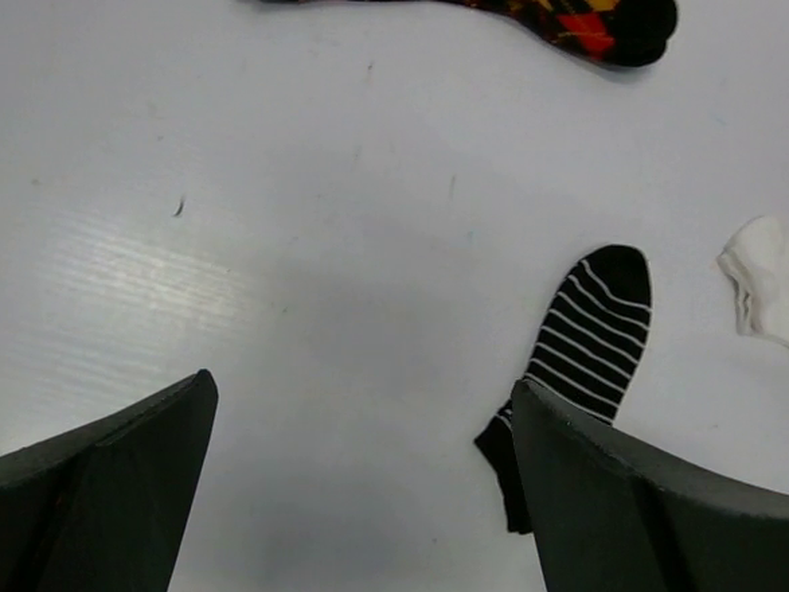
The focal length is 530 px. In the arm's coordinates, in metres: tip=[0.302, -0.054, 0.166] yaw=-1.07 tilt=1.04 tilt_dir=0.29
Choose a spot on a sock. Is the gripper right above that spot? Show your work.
Sock: at (768, 269)
Spot straight below the gripper: (280, 388)
Gap right in the image ~ 0.374 m
Gap up in the image ~ 0.095 m
Image right, in the arm's axes = (cos(yaw), sin(yaw)) = (cos(-1.07), sin(-1.07)) = (0.480, -0.877)
Image up, in the arm's axes = (-sin(yaw), cos(yaw)) = (0.877, 0.480)
Move = gap right * image right + gap up * image up = 0.374 * (0.480, -0.877) + 0.095 * (0.877, 0.480) = (0.263, -0.282) m
New position = tip + move = (0.302, -0.054) + (0.263, -0.282) = (0.565, -0.336) m
Distance to move = sqrt(0.263**2 + (-0.282)**2) = 0.386 m
Lined up (within 0.02 m)? 0.386 >= 0.02, so no
